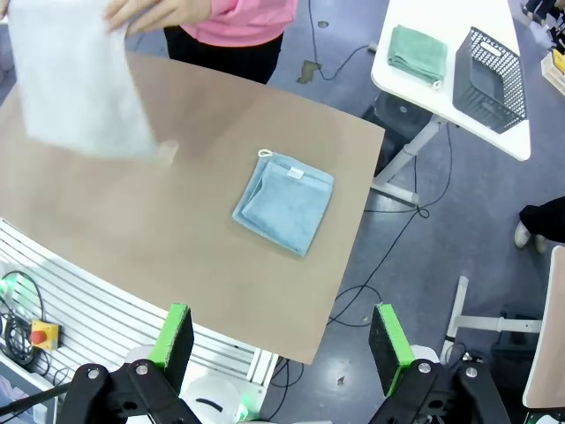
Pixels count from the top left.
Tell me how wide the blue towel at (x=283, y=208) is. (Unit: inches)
Around 7.0 inches across.
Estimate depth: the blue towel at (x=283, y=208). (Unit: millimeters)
The blue towel at (x=283, y=208) sits about 680 millimeters away.
